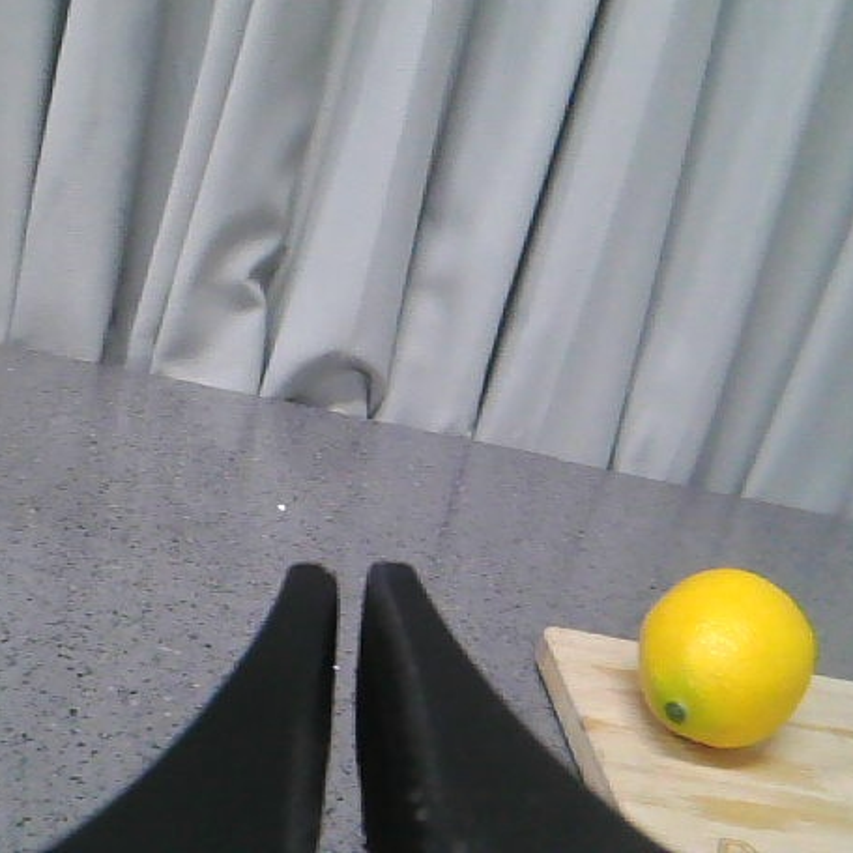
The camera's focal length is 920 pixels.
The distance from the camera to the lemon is 37 centimetres.
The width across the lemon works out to 8 centimetres.
